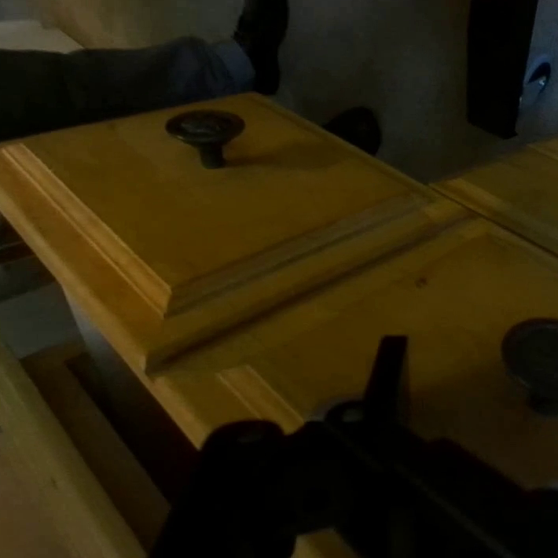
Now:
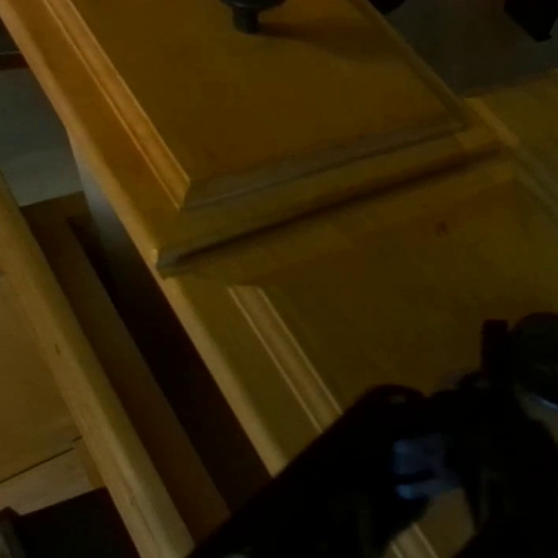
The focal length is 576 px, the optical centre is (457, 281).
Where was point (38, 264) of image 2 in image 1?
[32, 400]
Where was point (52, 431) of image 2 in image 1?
out of view
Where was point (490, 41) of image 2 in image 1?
[463, 157]
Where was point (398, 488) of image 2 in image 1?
on the gripper
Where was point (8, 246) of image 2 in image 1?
out of view
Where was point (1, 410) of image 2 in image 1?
out of view
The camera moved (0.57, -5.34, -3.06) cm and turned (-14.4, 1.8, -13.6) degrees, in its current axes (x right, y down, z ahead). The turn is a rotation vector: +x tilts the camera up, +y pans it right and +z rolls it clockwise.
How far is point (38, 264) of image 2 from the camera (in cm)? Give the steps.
In image 1: (32, 400)
Lens distortion: small
Without the rotation = (32, 400) rotated by (14.4, -1.8, 13.6) degrees = (3, 148)
Parallax in y = 148 - 264 = -116 px
Pixels from centre = 148 - 281 = -133 px
Depth = (focal length · move down - pixels from centre · move ahead) / parallax = (576 · (-5.34) - (-133) · (-3.06)) / (-116) = (-3075.84 - 406.98) / (-116) = -3482.82 / (-116) = 30.0 cm
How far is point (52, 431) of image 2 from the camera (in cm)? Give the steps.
In image 1: out of view, so can't triangulate
Estimated depth ≈ 48.6 cm
